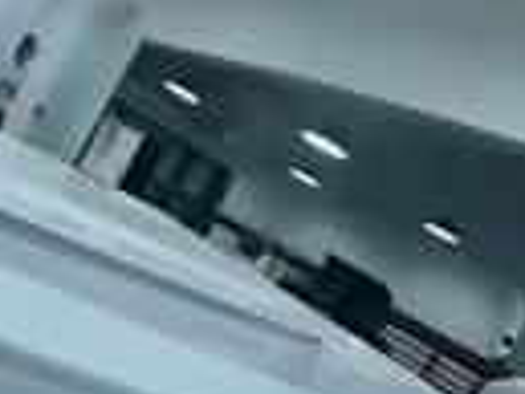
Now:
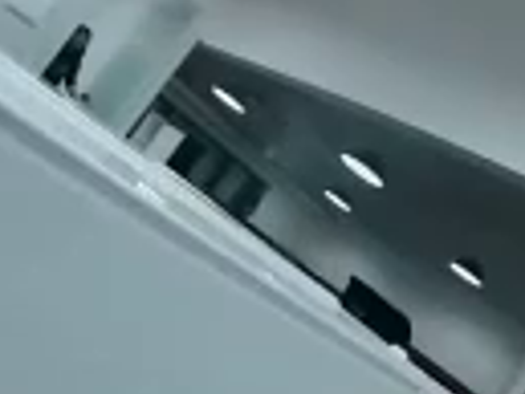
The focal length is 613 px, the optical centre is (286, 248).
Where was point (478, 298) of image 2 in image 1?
[456, 254]
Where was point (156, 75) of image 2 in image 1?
[107, 79]
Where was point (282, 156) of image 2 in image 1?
[244, 141]
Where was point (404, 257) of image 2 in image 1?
[378, 224]
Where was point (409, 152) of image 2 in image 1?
[371, 122]
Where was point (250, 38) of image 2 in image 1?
[196, 29]
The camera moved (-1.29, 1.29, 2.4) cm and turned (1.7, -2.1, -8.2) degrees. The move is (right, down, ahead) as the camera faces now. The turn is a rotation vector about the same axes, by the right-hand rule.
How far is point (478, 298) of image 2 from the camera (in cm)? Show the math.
In image 1: (456, 254)
Lens distortion: small
Corrected for the turn = (456, 254) rotated by (-1.7, 2.1, 8.2) degrees = (477, 298)
Disparity in x = 477 - 478 = -1 px, too small to triangulate
Depth: about 502.8 cm
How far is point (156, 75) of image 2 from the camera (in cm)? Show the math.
In image 1: (107, 79)
Lens distortion: too large to triangulate
Depth: about 569.3 cm
